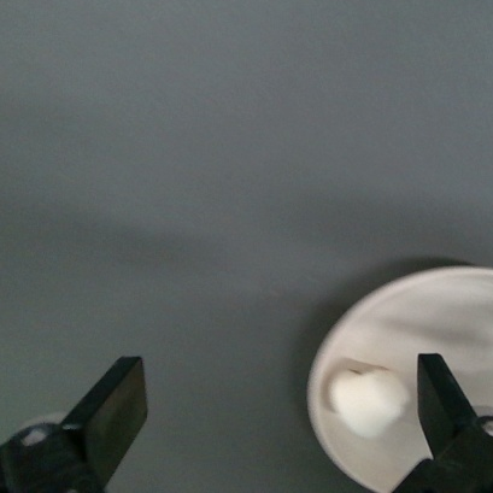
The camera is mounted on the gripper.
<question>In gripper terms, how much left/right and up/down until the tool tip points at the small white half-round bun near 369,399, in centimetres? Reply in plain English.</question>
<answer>To face the small white half-round bun near 369,399 head-on, the hand should translate 5.2 centimetres right and 9.4 centimetres down.</answer>
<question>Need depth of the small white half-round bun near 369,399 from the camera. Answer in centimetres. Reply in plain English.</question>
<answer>Relative to the camera, the small white half-round bun near 369,399 sits at a depth of 34.4 centimetres.</answer>
